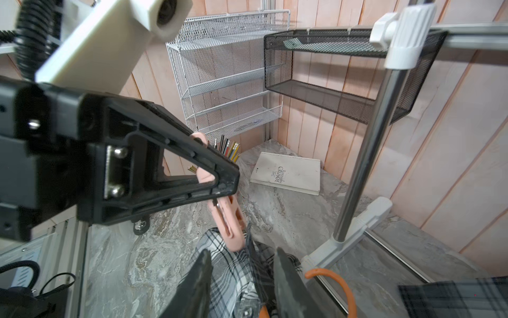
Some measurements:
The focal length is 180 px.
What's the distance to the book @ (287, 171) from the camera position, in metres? 0.610 metres.
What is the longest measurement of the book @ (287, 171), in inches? 8.8 inches.
